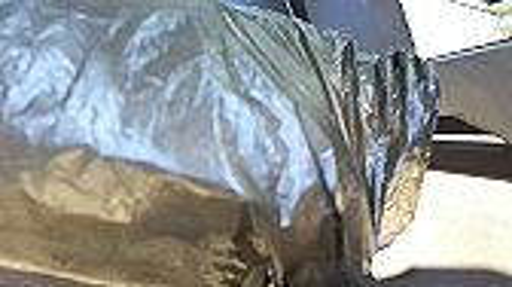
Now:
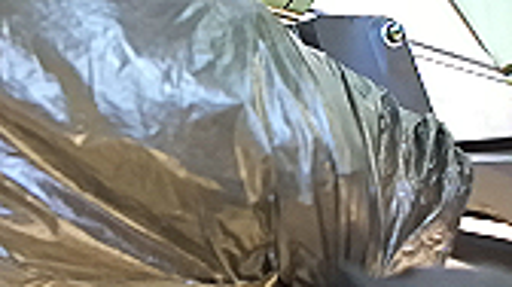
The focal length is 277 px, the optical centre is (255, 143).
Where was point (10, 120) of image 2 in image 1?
out of view
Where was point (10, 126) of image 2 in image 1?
out of view
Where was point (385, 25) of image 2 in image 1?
out of view
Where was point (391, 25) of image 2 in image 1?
out of view
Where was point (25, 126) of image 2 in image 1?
out of view
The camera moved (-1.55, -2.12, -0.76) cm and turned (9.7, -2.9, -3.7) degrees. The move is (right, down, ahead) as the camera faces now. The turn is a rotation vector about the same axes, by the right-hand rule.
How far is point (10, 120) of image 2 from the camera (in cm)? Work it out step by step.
Same point in image 1: out of view, so can't triangulate
Depth by eye: about 10.7 cm
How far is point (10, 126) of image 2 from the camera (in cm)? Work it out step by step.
Same point in image 1: out of view, so can't triangulate
Depth by eye: about 10.8 cm
